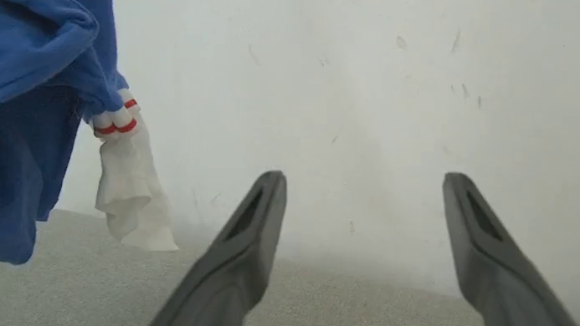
(1) quick q: the surface at x=370, y=4 farther from cam than the surface at x=253, y=294? Yes or no?
Solution: Yes
(2) Is the distance from the camera to the surface at x=527, y=226 greater than the distance to the surface at x=197, y=292? Yes or no?
Solution: Yes
(3) I'd like the distance from the camera to the surface at x=486, y=126. Give it in centimetres.
Solution: 43.7 cm
(4) Length of the straight line joining the surface at x=9, y=321 and the surface at x=370, y=4 in centimetres?
Solution: 45.8 cm
(5) Give me the depth of the surface at x=239, y=254. Give it in centimetres.
Solution: 8.7 cm
(6) How far is the surface at x=253, y=294 away from the surface at x=527, y=226 in centimetres?
Solution: 46.6 cm
(7) distance the surface at x=197, y=292 and the surface at x=486, y=126
Give it in centimetres.
Solution: 43.4 cm
